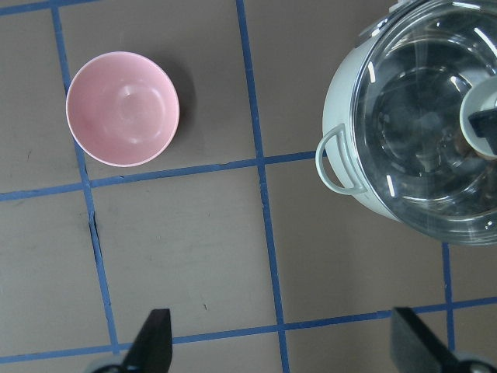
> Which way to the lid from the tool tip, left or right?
Going by the photo, right.
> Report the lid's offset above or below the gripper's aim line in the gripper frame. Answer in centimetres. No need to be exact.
I'd say 12 cm up.
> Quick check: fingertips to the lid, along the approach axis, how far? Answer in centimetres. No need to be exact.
Around 28 cm to go.
